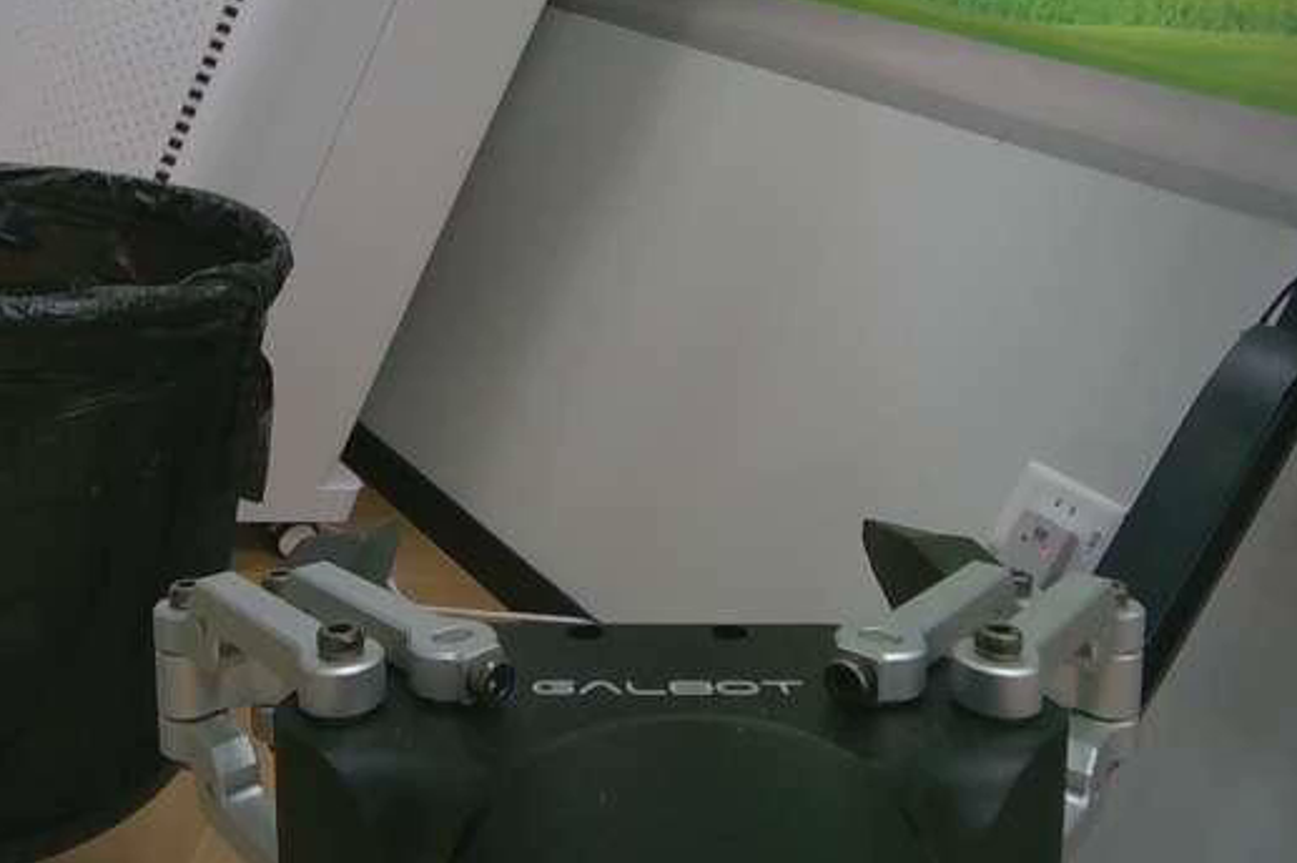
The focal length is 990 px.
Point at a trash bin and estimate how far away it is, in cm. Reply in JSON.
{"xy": [21, 482], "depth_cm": 34.2}
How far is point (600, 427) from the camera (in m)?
1.14
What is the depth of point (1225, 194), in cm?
80.4
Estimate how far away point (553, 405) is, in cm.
118.7
